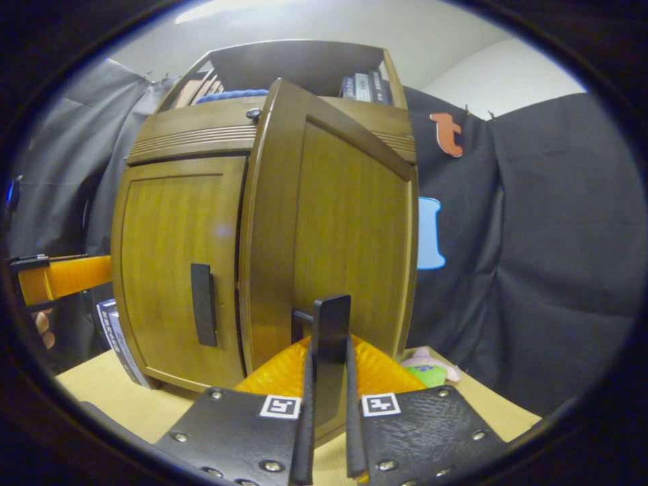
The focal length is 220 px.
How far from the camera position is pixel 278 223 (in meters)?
0.17

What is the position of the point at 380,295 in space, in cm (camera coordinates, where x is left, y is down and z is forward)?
(-7.8, 8.2, 28.5)

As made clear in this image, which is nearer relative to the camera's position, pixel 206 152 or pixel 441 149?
pixel 206 152

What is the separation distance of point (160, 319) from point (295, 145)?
38.2cm

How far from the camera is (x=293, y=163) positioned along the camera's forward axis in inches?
6.78

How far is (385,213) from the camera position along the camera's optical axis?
0.944 ft

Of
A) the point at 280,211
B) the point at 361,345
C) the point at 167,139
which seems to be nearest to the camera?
the point at 361,345

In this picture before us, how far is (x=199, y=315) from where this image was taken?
0.26 metres

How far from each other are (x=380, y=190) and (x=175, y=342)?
446 mm

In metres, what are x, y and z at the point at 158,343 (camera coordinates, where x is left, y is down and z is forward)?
(0.319, 0.215, 0.278)

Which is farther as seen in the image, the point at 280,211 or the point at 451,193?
the point at 451,193

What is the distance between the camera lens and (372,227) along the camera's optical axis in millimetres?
265

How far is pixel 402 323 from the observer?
329 mm

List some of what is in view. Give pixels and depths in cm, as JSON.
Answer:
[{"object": "green soft toy", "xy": [428, 371], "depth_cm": 41.7}]

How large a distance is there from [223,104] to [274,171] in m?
0.31

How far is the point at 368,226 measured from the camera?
0.847ft

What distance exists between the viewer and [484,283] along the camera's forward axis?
76.4cm

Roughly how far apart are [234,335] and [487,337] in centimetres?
108.9
